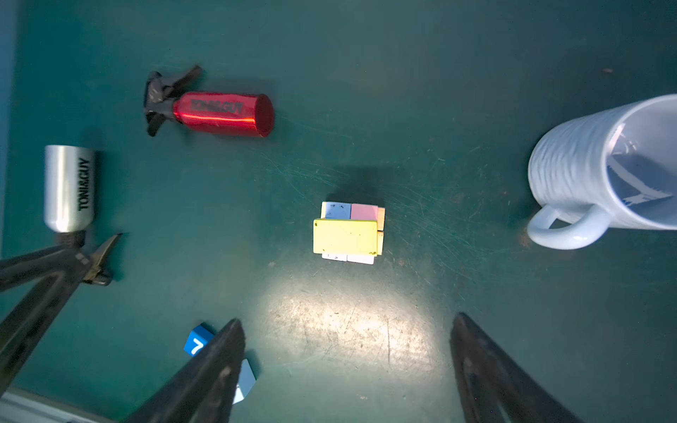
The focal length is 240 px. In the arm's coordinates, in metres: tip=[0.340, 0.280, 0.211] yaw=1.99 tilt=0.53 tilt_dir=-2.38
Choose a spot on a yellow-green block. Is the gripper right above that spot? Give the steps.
Yellow-green block: pixel (339, 237)
Going straight down, the gripper lands at: (364, 257)
Gap right in the picture ≈ -0.022 m
Gap up in the picture ≈ 0.016 m
Picture right, in the arm's axes = (cos(yaw), sin(yaw)) = (cos(1.99), sin(1.99)) = (-0.407, 0.913)
Picture up, in the arm's axes = (-sin(yaw), cos(yaw)) = (-0.913, -0.407)
Move = gap right × picture right + gap up × picture up = -0.022 × (-0.407, 0.913) + 0.016 × (-0.913, -0.407) = (-0.006, -0.027) m
Target = tip + move = (0.340, 0.280) + (-0.006, -0.027) = (0.334, 0.253) m
Length of the move = √((-0.006)² + (-0.027)²) = 0.028 m
Lined up (within 0.02 m)? 0.028 ≥ 0.02, so no
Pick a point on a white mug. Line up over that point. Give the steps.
White mug: pixel (603, 162)
Going straight down, the gripper lands at: (364, 257)
Gap right in the picture ≈ 0.178 m
Gap up in the picture ≈ 0.074 m
Picture right, in the arm's axes = (cos(yaw), sin(yaw)) = (cos(1.99), sin(1.99)) = (-0.407, 0.913)
Picture up, in the arm's axes = (-sin(yaw), cos(yaw)) = (-0.913, -0.407)
Move = gap right × picture right + gap up × picture up = 0.178 × (-0.407, 0.913) + 0.074 × (-0.913, -0.407) = (-0.140, 0.132) m
Target = tip + move = (0.340, 0.280) + (-0.140, 0.132) = (0.200, 0.412) m
Length of the move = √((-0.140)² + 0.132²) = 0.192 m
Lined up to begin with (within 0.02 m)? 0.192 ≥ 0.02, so no
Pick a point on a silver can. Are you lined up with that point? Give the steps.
Silver can: pixel (69, 162)
Going straight down, the gripper lands at: (364, 257)
Gap right in the picture ≈ -0.407 m
Gap up in the picture ≈ 0.097 m
Picture right, in the arm's axes = (cos(yaw), sin(yaw)) = (cos(1.99), sin(1.99)) = (-0.407, 0.913)
Picture up, in the arm's axes = (-sin(yaw), cos(yaw)) = (-0.913, -0.407)
Move = gap right × picture right + gap up × picture up = -0.407 × (-0.407, 0.913) + 0.097 × (-0.913, -0.407) = (0.077, -0.411) m
Target = tip + move = (0.340, 0.280) + (0.077, -0.411) = (0.417, -0.131) m
Length of the move = √(0.077² + (-0.411)²) = 0.418 m
Lined up (within 0.02 m)? 0.418 ≥ 0.02, so no
